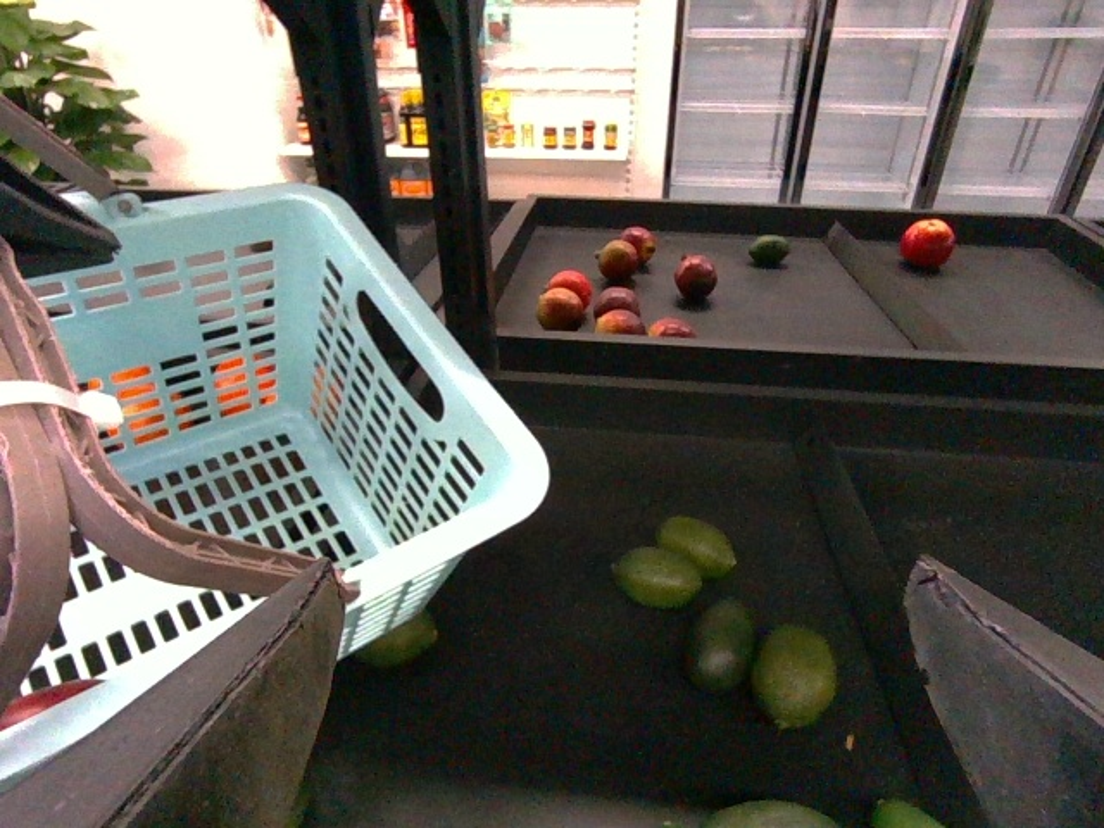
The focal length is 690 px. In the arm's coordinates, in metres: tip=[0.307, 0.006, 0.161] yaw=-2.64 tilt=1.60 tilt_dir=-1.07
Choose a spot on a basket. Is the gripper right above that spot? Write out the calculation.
Basket: at (347, 345)
Spot straight below the gripper: below the image
Offset right in the image ≈ -0.153 m
Offset up in the image ≈ 0.358 m
Image right, in the arm's axes = (cos(yaw), sin(yaw)) = (cos(-2.64), sin(-2.64)) = (-0.877, -0.481)
Image up, in the arm's axes = (-sin(yaw), cos(yaw)) = (0.481, -0.877)
Move = offset right * image right + offset up * image up = -0.153 * (-0.877, -0.481) + 0.358 * (0.481, -0.877) = (0.306, -0.240) m
Target = tip + move = (0.307, 0.006) + (0.306, -0.240) = (0.613, -0.234) m
Length of the move = sqrt(0.306^2 + (-0.240)^2) = 0.389 m
Lined up (within 0.02 m)? 0.389 >= 0.02, so no
